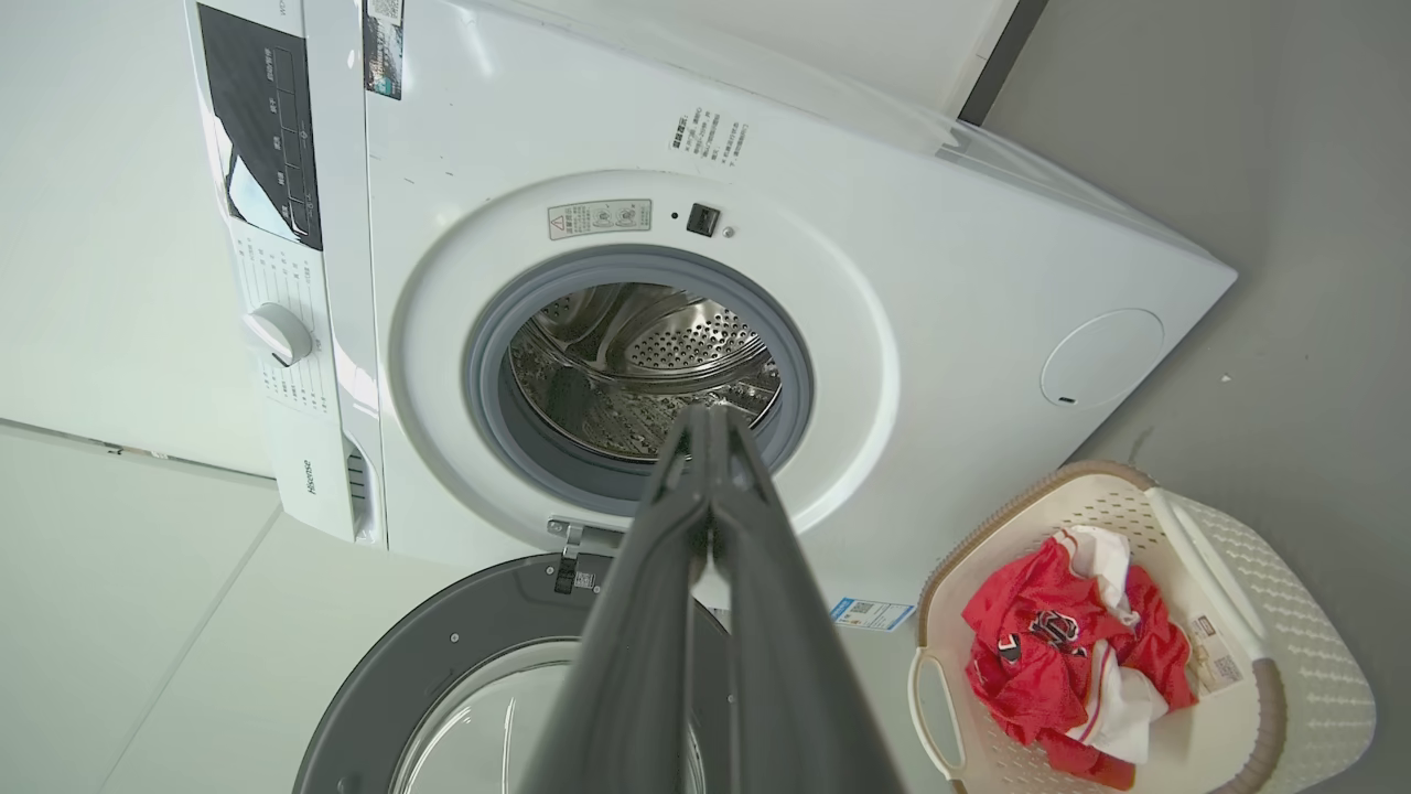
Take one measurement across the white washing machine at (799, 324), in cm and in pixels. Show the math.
Actual size ≈ 82.4 cm
Edges: (233, 244), (1146, 373)
Size in pixels = √((1146 − 233)² + (373 − 244)²) = 922 px
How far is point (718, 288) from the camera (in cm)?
46.6
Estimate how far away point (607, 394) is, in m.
0.976
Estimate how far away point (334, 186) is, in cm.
40.4
